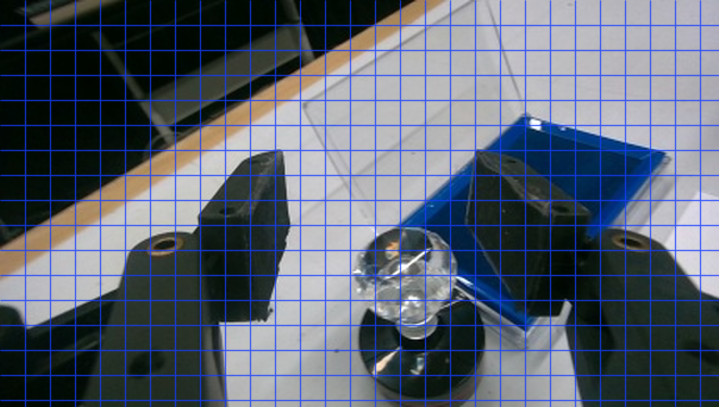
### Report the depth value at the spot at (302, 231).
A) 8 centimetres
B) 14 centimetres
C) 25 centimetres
C) 25 centimetres

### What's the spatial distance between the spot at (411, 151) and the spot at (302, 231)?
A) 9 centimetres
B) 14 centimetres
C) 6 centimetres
A) 9 centimetres

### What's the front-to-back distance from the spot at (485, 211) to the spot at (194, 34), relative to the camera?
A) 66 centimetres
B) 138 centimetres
B) 138 centimetres

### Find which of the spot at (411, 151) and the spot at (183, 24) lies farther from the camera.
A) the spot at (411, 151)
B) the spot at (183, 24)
B) the spot at (183, 24)

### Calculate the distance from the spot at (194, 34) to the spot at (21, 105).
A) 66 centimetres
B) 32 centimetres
A) 66 centimetres

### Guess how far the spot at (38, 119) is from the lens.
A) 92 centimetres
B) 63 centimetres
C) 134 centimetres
C) 134 centimetres

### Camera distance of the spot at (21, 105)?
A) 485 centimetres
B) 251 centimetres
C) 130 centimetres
C) 130 centimetres

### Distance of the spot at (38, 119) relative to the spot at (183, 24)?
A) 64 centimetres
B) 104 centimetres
A) 64 centimetres

